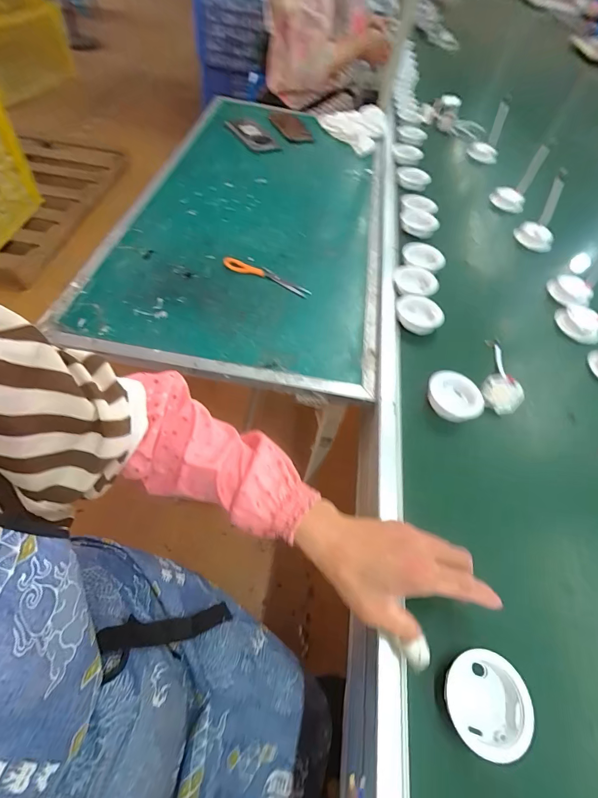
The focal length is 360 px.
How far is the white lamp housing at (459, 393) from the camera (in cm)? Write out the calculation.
Edge pixels: (426, 396), (483, 396)
Physical span across the view ≈ 7.8 cm
Apparent span = 483 − 426 = 57 px
Depth = focal length × physical span ÷ apparent span = 360 × 7.8 ÷ 57 = 49.3 cm
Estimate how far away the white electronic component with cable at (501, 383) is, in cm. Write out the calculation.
Edge pixels: (488, 343), (521, 404)
Physical span across the view ≈ 10.0 cm
Apparent span = √((521 − 488)² + (404 − 343)²) = 69 px
Depth = focal length × physical span ÷ apparent span = 360 × 10.0 ÷ 69 = 52.2 cm
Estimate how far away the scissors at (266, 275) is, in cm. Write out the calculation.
Edge pixels: (222, 260), (310, 293)
Physical span across the view ≈ 16.7 cm
Apparent span = √((310 − 222)² + (293 − 260)²) = 94 px
Depth = focal length × physical span ÷ apparent span = 360 × 16.7 ÷ 94 = 64.0 cm
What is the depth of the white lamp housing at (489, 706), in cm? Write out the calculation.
Edge pixels: (489, 649), (489, 762)
Physical span across the view ≈ 9.7 cm
Apparent span = 762 − 649 = 113 px
Depth = focal length × physical span ÷ apparent span = 360 × 9.7 ÷ 113 = 30.9 cm
